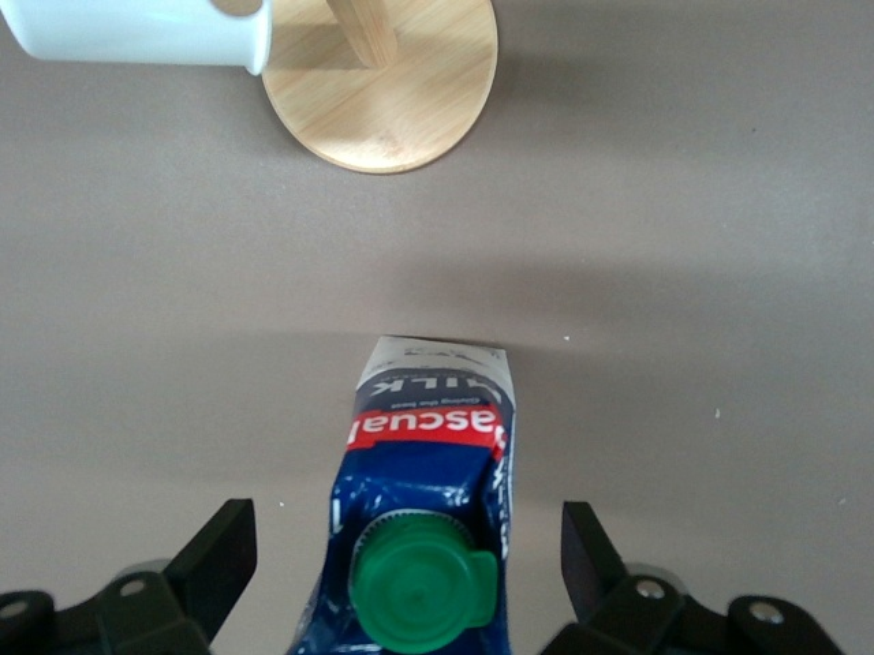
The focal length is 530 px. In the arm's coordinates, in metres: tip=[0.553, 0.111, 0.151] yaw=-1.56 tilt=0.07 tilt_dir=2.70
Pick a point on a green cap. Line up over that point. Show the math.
Green cap: at (417, 591)
Going straight down, the gripper lands at: (408, 533)
Gap right in the picture ≈ 0.006 m
Gap up in the picture ≈ 0.009 m (measured parallel to the ground, though from here the point appears below the landing spot)
Picture right, in the arm's axes = (cos(yaw), sin(yaw)) = (cos(-1.56), sin(-1.56)) = (0.011, -1.000)
Picture up, in the arm's axes = (-sin(yaw), cos(yaw)) = (1.000, 0.011)
Move = gap right × picture right + gap up × picture up = 0.006 × (0.011, -1.000) + 0.009 × (1.000, 0.011) = (0.009, -0.006) m
Target = tip + move = (0.553, 0.111) + (0.009, -0.006) = (0.562, 0.105) m
Length of the move = √(0.009² + (-0.006)²) = 0.011 m
Already lined up (within 0.02 m)? 0.011 < 0.02, so yes
